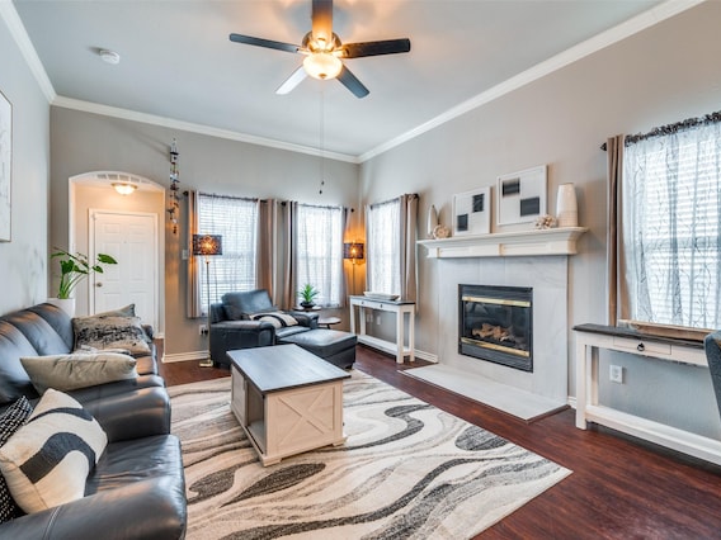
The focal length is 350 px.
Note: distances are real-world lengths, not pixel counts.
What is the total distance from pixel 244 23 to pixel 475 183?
9.02ft

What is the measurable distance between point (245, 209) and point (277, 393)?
3.47 metres

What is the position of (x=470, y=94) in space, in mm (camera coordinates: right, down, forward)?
(1200, -1930, 3906)

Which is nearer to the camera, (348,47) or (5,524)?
(5,524)

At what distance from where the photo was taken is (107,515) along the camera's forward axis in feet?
2.98

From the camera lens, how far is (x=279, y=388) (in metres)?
2.20

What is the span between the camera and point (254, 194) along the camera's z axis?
5157 millimetres

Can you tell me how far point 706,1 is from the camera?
2420mm

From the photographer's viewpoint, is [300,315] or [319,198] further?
[319,198]

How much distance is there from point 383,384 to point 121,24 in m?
3.90

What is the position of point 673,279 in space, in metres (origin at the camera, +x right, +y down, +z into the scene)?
(2.20, 0.07, 2.54)

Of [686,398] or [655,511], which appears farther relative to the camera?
[686,398]

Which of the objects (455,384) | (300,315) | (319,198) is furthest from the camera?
(319,198)

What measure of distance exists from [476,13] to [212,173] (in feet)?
12.2

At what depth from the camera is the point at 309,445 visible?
2.35 m

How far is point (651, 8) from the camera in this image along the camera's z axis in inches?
102

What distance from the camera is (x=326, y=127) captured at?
4.79m

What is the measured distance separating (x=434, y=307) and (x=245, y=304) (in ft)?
8.16

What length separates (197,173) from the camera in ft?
15.6

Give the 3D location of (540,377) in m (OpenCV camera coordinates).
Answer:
(1.71, 1.02, 3.41)

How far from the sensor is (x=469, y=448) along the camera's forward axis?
2453 mm

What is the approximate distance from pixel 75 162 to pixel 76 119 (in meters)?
0.50

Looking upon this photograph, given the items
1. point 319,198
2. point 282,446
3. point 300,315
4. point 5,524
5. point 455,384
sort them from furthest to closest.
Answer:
point 319,198, point 300,315, point 455,384, point 282,446, point 5,524
